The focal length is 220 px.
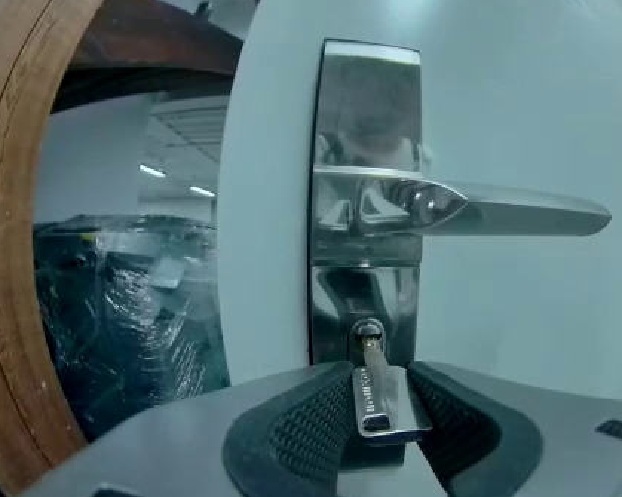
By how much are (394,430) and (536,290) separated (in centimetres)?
14.9

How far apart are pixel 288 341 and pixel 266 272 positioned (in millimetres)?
46

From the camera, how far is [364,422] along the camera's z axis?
0.081 meters

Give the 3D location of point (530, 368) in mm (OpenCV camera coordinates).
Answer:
(178, 106, 115)

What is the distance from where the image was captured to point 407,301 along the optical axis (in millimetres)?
122

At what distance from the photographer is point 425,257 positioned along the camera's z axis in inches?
4.93

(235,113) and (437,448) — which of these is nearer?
(437,448)

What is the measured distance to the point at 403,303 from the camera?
0.123 metres

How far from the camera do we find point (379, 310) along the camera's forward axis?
125 mm

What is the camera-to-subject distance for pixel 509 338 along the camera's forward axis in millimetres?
118

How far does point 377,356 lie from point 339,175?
0.344 ft

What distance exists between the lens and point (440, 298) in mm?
125

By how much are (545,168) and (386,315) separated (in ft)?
0.551

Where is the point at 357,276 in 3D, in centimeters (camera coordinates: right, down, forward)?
(2.6, 1.6, 12.6)

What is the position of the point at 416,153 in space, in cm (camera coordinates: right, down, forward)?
(6.0, -5.8, 11.8)

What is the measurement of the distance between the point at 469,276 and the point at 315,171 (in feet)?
0.395

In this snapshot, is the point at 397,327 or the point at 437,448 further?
the point at 397,327

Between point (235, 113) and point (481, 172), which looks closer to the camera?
point (481, 172)

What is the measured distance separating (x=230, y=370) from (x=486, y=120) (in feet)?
0.819

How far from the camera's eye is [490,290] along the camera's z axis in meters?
0.119

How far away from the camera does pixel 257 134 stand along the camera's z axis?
13.5 cm
